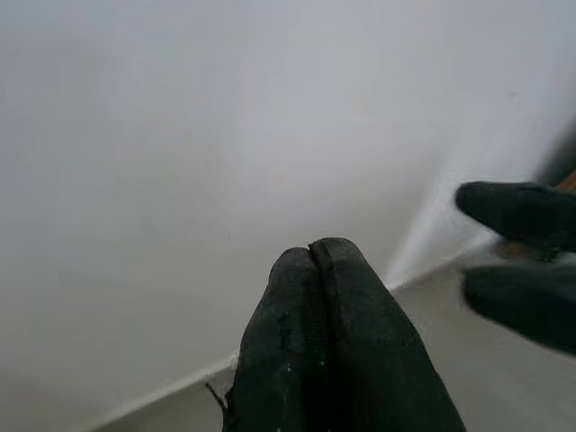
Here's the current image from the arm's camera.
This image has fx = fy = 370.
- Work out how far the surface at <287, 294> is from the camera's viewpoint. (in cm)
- It's about 7.3 centimetres away.
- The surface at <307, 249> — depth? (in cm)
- I'd say 9.5 centimetres.
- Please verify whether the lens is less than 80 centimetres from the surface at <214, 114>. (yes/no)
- yes
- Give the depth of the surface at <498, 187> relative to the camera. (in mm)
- It's about 167 millimetres away.
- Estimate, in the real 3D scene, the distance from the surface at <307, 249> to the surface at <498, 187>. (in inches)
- 4.7 inches or so.
